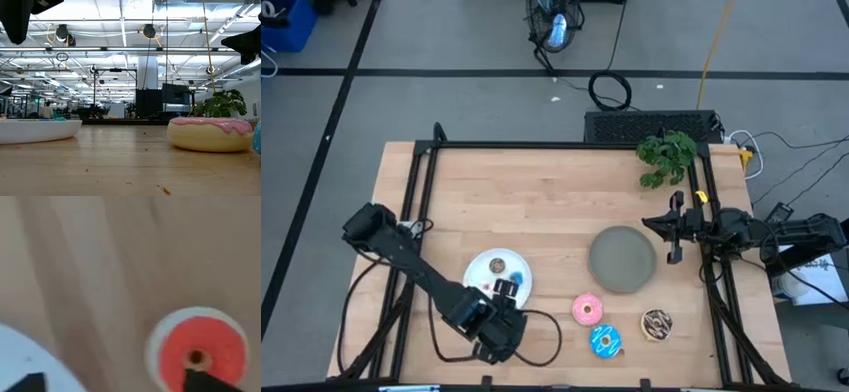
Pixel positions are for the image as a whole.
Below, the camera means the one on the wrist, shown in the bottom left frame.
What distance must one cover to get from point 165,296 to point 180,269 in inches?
0.65

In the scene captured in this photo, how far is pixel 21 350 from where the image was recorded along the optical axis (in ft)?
0.647

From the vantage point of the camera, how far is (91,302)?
0.211 metres

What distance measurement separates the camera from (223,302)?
214mm

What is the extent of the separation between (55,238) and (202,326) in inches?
3.62

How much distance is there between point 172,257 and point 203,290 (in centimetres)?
2.4

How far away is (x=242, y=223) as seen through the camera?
0.700 feet

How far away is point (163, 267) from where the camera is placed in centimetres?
21.2

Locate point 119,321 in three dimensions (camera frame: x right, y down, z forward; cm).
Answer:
(-0.7, 1.5, 21.2)

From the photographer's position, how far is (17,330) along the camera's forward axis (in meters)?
0.210

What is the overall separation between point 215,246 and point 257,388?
0.081 m

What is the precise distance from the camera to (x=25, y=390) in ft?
0.286

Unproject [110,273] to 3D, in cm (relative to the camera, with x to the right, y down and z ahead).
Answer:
(-1.2, -1.1, 21.1)

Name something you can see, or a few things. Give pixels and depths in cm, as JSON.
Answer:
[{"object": "tiny red donut", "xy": [198, 344], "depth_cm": 19.4}]

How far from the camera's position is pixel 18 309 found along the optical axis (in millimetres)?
210
